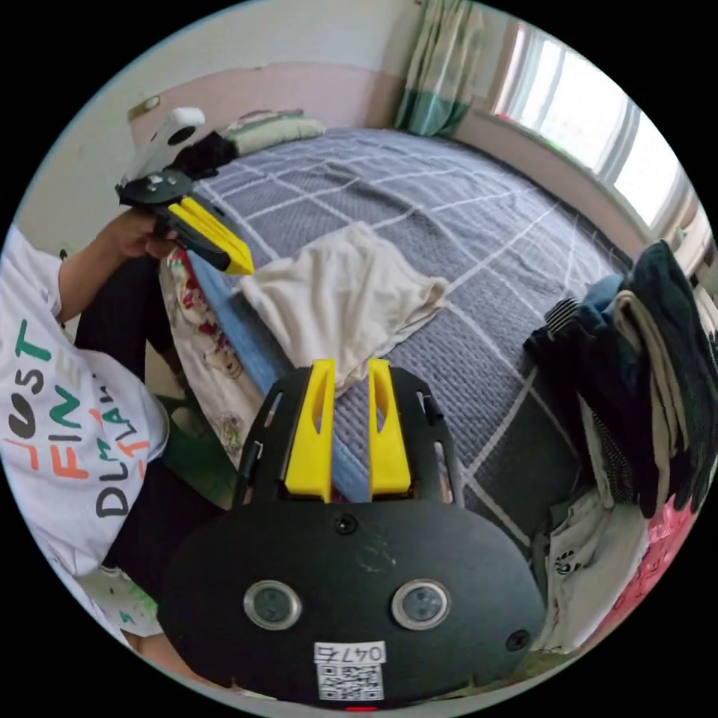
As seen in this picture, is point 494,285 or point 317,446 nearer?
point 317,446

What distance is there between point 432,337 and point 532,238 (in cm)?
53.0

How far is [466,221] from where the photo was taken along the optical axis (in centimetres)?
36.9

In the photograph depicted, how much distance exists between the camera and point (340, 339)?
0.680 feet

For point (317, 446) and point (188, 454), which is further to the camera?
point (188, 454)

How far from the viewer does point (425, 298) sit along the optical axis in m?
0.233

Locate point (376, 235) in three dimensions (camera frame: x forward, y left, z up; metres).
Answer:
(0.289, -0.023, 0.196)

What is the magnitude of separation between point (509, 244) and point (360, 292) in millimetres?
410

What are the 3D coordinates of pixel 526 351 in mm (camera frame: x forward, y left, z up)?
(242, -235, 15)

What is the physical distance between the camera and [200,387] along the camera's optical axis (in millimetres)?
199

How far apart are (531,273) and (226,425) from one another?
566 mm

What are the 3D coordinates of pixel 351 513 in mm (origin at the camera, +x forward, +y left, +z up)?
(47, 3, -40)

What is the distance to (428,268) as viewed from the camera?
0.284 m

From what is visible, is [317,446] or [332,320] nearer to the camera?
[317,446]

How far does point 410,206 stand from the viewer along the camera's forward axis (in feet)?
1.097

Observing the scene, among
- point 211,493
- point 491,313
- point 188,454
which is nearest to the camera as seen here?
point 491,313

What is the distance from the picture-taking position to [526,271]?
0.322 m

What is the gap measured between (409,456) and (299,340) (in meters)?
0.156

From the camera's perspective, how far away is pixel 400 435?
0.074m

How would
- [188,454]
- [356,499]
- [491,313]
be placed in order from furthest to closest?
1. [188,454]
2. [491,313]
3. [356,499]

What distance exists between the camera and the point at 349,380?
7.72 inches

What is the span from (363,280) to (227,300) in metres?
0.167

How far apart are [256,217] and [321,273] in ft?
0.734
